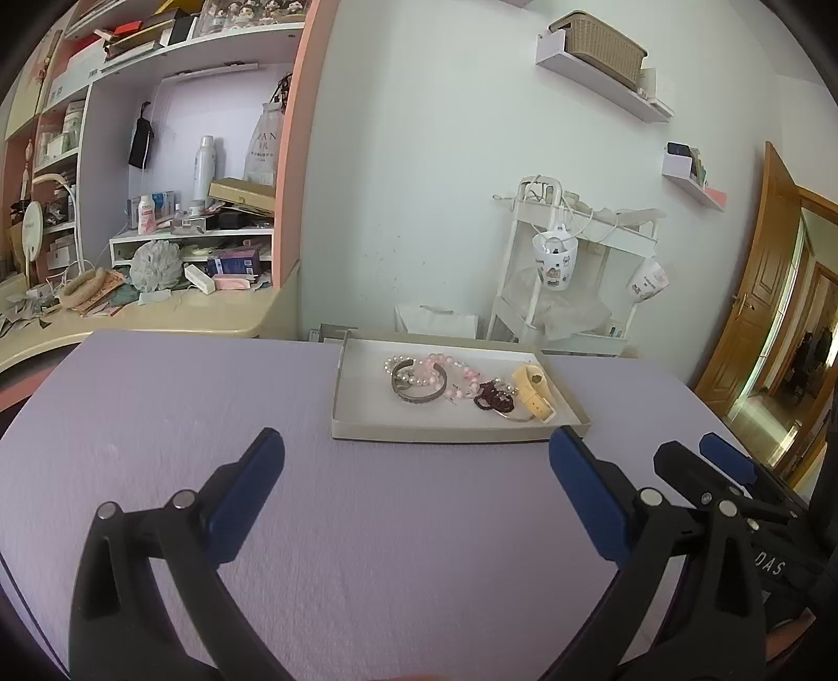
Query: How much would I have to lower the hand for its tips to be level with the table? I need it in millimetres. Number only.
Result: 148
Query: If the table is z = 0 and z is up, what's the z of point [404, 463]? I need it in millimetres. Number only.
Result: 0
